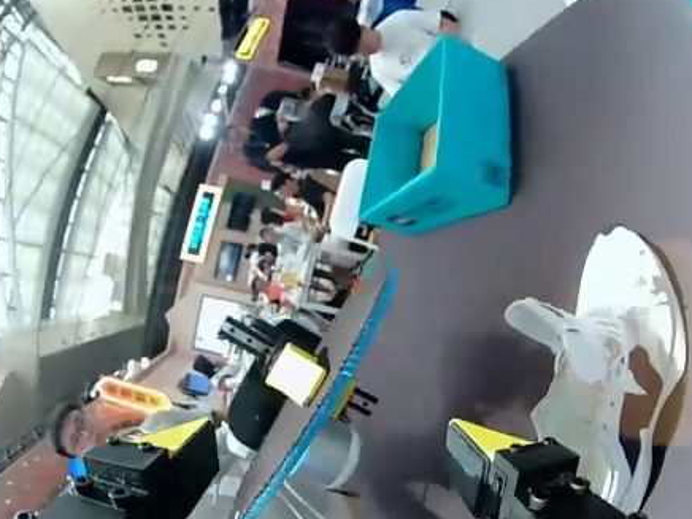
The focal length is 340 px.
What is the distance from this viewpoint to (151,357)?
6.242 meters

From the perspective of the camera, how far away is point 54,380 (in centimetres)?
392.3

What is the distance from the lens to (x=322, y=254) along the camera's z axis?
2872 mm

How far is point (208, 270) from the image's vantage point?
256.80 inches

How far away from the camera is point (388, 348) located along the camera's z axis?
781 millimetres

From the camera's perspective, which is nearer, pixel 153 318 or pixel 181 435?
pixel 181 435

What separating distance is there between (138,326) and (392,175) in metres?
7.460

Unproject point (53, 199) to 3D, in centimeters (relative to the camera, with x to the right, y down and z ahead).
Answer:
(-534.2, -135.7, 435.1)

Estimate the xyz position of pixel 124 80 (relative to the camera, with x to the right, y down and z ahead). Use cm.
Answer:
(-448.2, -395.6, 512.1)

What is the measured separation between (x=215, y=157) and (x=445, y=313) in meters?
6.980

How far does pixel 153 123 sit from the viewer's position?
225.71 inches

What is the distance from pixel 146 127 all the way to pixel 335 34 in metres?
6.166

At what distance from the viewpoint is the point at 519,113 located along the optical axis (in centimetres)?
47.1

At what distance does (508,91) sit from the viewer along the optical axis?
0.502 meters

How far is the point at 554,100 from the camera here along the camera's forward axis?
390mm

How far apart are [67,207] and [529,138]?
7.196 m

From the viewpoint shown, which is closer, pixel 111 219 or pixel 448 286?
pixel 448 286

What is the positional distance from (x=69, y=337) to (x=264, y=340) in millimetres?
6920

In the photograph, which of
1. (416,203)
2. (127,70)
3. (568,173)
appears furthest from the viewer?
(127,70)

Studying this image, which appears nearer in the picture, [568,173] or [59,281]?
[568,173]

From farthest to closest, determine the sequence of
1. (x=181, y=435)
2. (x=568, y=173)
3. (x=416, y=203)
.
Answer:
1. (x=416, y=203)
2. (x=568, y=173)
3. (x=181, y=435)

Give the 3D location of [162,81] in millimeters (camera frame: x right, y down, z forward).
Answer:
(-3674, -3831, 5467)

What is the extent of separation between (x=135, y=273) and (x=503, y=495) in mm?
7592
